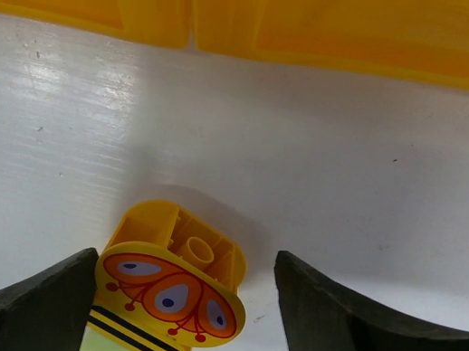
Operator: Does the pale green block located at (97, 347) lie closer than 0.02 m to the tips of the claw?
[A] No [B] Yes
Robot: [A]
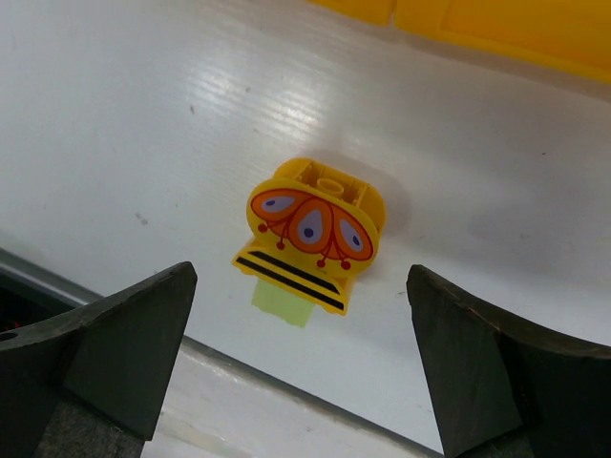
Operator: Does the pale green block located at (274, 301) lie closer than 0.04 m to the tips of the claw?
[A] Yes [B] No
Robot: [B]
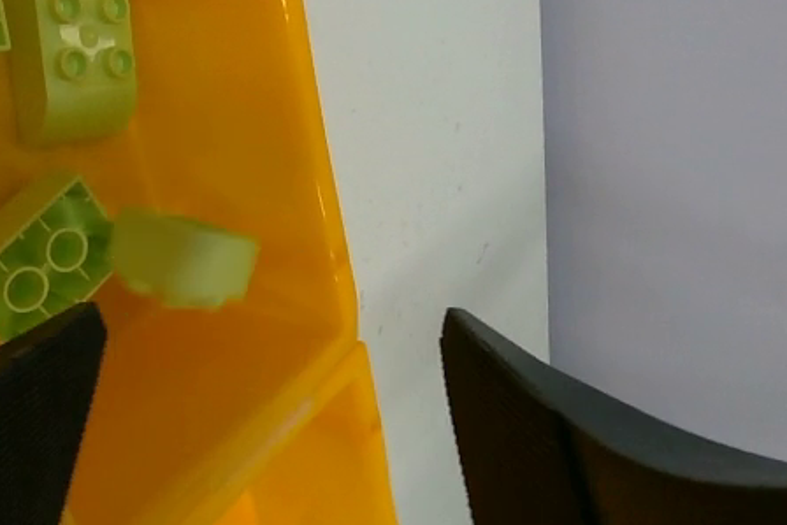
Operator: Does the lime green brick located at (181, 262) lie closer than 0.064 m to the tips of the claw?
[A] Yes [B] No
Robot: [A]
